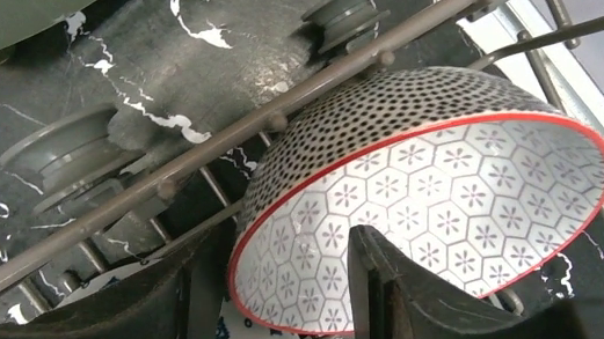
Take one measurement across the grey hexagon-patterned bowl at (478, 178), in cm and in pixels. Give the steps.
Actual size ~ 9.3 cm
Edge pixels: (239, 235), (602, 140)
Size in the image = sqrt((602 - 239)**2 + (235 - 140)**2) = 375 px
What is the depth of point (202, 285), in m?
0.110
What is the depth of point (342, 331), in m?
0.176
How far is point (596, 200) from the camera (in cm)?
13.9
